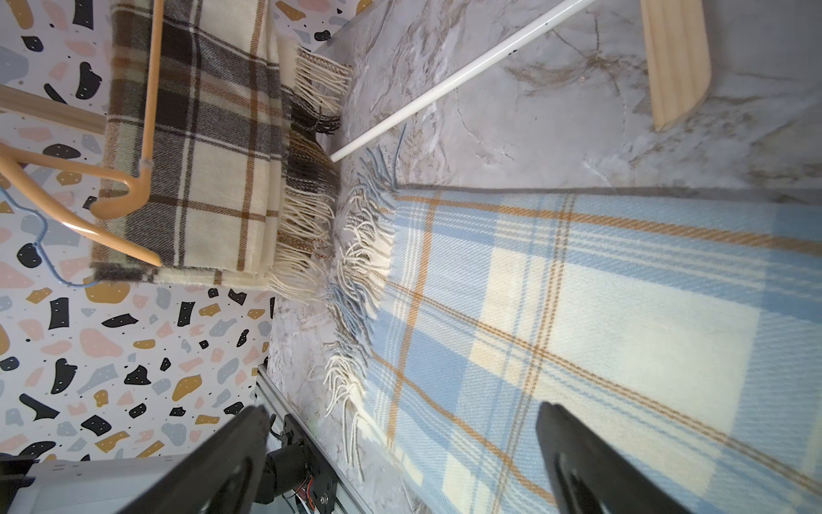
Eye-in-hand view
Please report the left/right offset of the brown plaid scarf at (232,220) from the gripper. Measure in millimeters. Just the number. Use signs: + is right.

-239

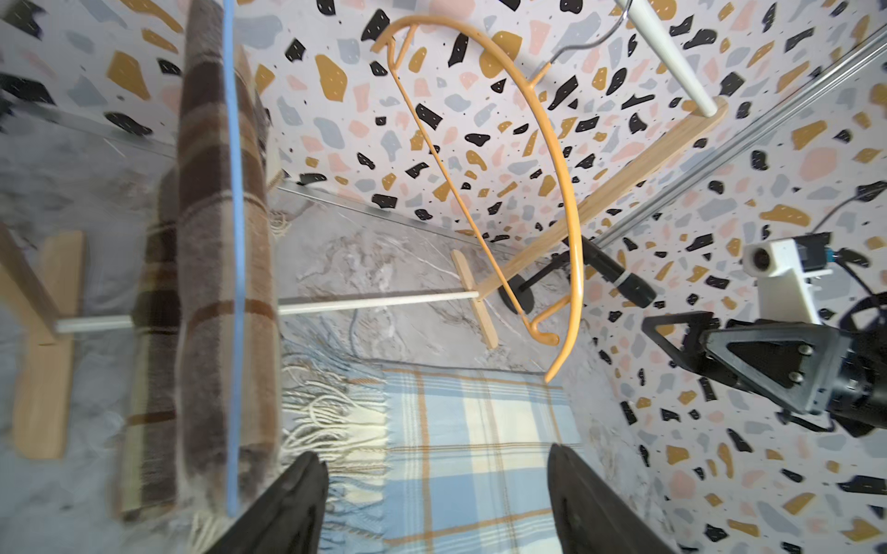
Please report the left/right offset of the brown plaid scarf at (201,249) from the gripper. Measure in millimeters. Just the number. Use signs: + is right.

-140

